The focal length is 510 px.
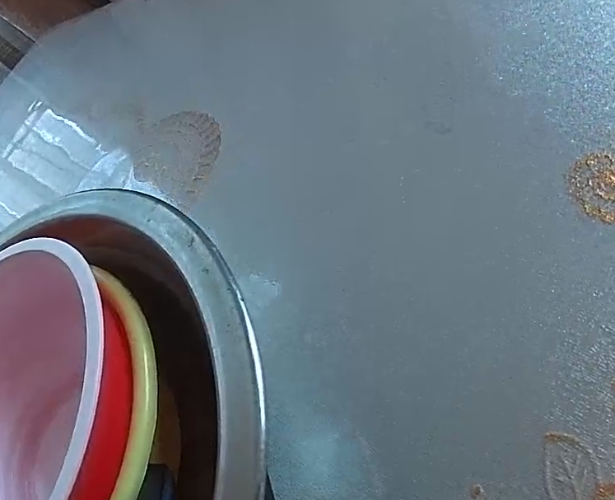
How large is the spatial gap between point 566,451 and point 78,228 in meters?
0.15

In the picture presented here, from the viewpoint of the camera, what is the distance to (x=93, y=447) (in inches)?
3.57

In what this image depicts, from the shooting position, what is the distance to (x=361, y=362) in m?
0.15

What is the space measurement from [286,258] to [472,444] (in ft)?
0.32

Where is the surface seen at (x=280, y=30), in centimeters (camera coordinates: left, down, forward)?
(1.1, -13.8, 29.6)

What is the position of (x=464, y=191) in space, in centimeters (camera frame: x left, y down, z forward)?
(-5.4, -2.1, 16.8)

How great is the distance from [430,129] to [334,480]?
13.2 cm

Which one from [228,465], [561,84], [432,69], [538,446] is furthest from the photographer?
[432,69]

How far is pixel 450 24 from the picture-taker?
22.3cm

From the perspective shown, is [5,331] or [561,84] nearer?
[5,331]

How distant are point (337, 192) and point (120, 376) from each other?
0.12 metres

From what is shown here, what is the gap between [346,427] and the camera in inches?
5.54

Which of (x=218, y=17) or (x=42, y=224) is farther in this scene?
(x=218, y=17)

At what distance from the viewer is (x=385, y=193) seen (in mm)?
184

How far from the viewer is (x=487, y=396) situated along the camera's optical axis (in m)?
0.13

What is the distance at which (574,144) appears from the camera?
0.16 meters

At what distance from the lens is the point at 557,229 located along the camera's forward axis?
5.69 inches

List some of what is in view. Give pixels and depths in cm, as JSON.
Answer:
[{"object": "red bowl", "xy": [2, 420], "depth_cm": 14.7}]
